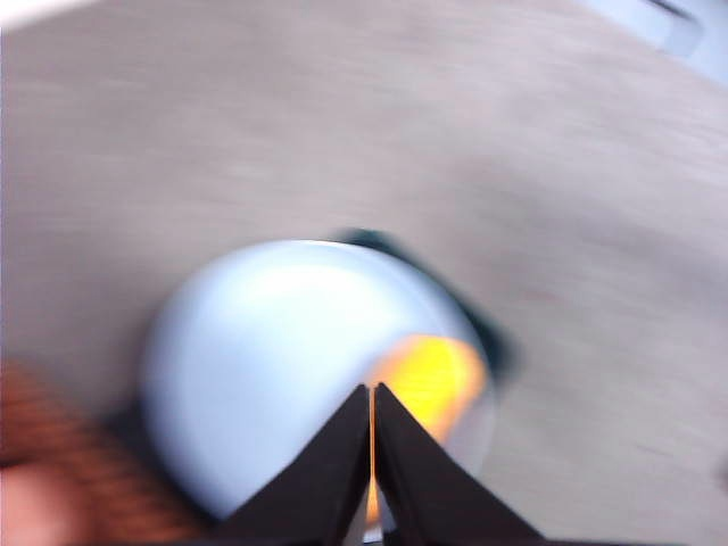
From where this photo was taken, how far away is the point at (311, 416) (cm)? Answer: Looks like 34.5 cm.
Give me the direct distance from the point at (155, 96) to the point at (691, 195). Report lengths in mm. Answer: About 549 mm apart.
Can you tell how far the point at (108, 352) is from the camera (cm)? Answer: Its depth is about 34.5 cm.
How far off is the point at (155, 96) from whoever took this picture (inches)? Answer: Maybe 19.0 in.
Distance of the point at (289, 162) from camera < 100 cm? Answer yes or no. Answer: Yes.
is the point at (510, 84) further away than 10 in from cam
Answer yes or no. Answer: Yes.
